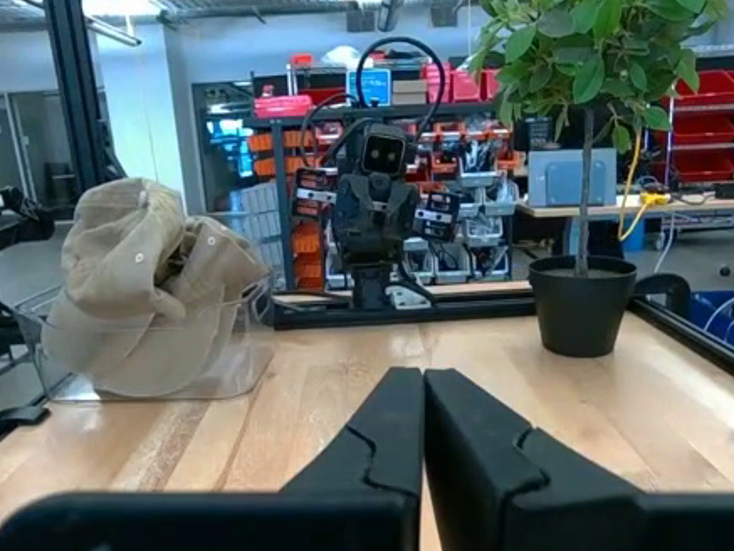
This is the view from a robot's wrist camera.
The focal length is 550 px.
Euclidean the spot at [288, 103]–the spot at [622, 412] (m) = 2.5
the spot at [487, 197] camera range (m) = 2.4
the spot at [283, 204] vs the spot at [481, 192] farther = spot at [283, 204]
the spot at [398, 88] camera range (m) = 2.3
camera-to-spot at [288, 103] distance (m) = 2.7
the spot at [563, 14] distance from lens (m) = 0.5
estimated depth of the spot at [622, 412] (m) = 0.5
